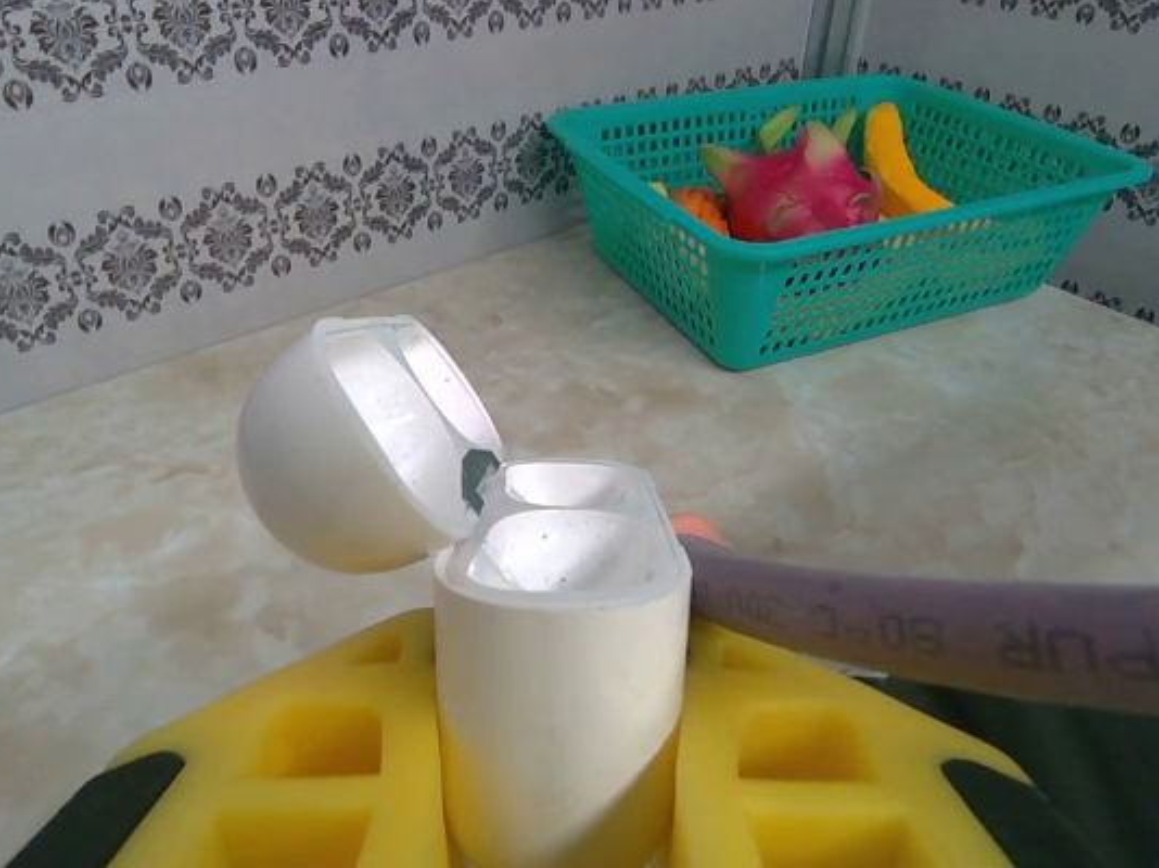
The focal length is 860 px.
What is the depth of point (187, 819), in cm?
5.5
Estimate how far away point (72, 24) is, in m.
0.435
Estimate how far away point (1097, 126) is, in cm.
65.9
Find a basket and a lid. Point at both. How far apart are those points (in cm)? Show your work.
Basket: pixel (821, 309), depth ≈ 52.0 cm
Lid: pixel (367, 443), depth ≈ 6.1 cm
Gap across the image ≈ 17.9 cm
Depth gap = 52.0 − 6.1 = 45.9 cm
Straight-line distance = √(gap across the image² + depth gap²) = √(17.9² + 45.9²) = 49.3 cm
